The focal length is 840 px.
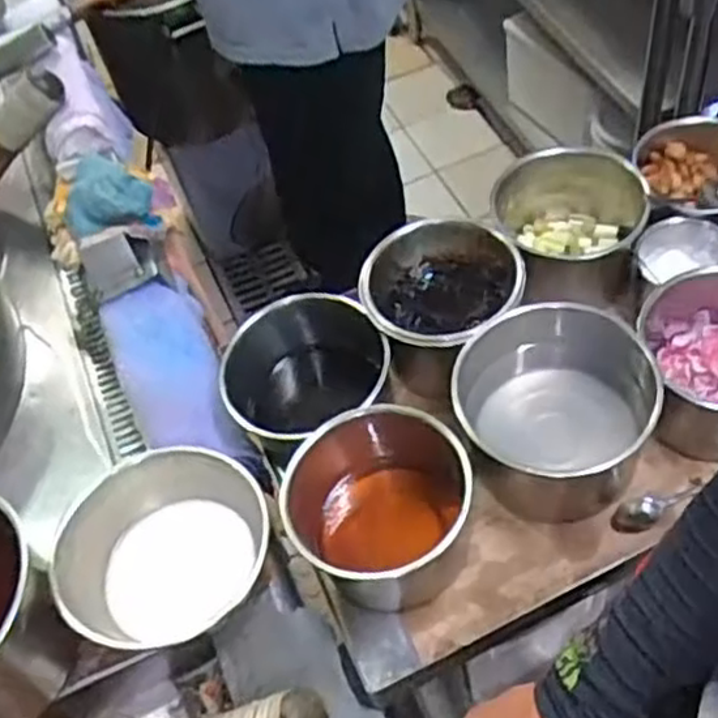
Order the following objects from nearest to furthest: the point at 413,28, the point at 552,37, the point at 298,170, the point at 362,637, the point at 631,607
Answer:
the point at 631,607 < the point at 362,637 < the point at 298,170 < the point at 552,37 < the point at 413,28

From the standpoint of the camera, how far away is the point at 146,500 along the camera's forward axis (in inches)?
28.66

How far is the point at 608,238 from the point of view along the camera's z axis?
0.923 metres

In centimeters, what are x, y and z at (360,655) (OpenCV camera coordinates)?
(0.2, 25.8, 72.8)

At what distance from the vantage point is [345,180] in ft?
4.927

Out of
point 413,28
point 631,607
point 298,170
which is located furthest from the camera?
point 413,28

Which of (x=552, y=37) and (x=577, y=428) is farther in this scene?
(x=552, y=37)

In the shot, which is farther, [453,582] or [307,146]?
[307,146]

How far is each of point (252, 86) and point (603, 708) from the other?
1046 mm

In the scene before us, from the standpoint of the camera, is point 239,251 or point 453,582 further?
point 239,251

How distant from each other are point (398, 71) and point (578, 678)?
230.3 cm

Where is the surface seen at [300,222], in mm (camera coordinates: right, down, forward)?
(-104, -248, 1568)

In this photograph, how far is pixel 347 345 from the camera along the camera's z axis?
34.29 inches

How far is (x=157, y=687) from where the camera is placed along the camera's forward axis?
76.1 cm

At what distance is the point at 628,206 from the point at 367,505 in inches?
17.82

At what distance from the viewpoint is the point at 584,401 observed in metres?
0.793

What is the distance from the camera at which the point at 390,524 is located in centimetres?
78.3

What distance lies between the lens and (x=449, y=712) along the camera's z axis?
1.165 m

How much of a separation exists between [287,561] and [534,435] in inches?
10.06

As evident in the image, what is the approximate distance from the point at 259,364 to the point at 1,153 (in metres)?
0.508

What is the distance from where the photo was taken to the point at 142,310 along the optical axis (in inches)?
35.97

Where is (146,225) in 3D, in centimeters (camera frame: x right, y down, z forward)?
(-23.4, -14.8, 96.8)

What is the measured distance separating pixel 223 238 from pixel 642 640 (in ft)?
5.409
